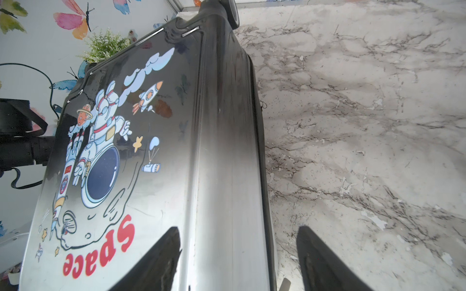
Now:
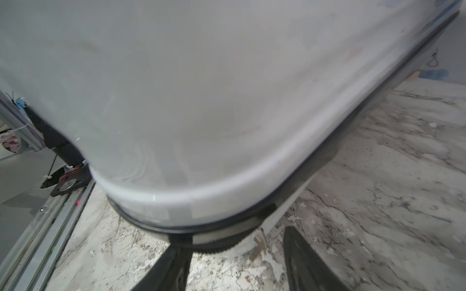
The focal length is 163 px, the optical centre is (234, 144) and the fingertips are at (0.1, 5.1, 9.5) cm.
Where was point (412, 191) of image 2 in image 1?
[300, 116]
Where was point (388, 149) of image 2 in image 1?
[285, 92]
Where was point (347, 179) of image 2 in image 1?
[273, 126]
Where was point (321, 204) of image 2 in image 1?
[267, 149]
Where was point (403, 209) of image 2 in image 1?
[299, 129]
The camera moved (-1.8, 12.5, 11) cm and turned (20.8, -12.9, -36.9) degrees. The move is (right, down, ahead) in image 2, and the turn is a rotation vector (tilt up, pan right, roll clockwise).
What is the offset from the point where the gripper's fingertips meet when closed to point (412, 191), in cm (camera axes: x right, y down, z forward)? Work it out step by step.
Match in image 1: (300, 116)
Lens distortion: small
Without the rotation = (300, 116) rotated by (-20.8, 12.9, 36.9) degrees = (335, 240)
Shift in x = 335 - 412 = -77 px
Pixels from centre = 335 - 234 = 101 px
Depth = (focal length × move right - pixels from centre × move ahead) / shift = (163 × (-1.8) - 101 × 11) / (-77) = (-293.4 - 1111) / (-77) = -1404.4 / (-77) = 18.2 cm
Right of the camera ≈ 20.0 cm
Down from the camera ≈ 5.0 cm
From the fingertips = (right, down, depth) - fingertips = (20.0, 5.0, 18.2) - (0.1, 5.1, 9.5) = (19.9, -0.1, 8.7) cm
Between the fingers? no
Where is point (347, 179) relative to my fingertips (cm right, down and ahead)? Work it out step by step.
Match in image 1: (273, 126)
Lens distortion: small, but non-square pixels can throw off triangulation
Depth by eye ≈ 20.8 cm
Right of the camera ≈ 14.5 cm
Down from the camera ≈ 4.2 cm
From the fingertips = (right, down, depth) - fingertips = (14.5, 4.2, 20.8) - (0.1, 5.1, 9.5) = (14.4, -0.9, 11.3) cm
Between the fingers? no
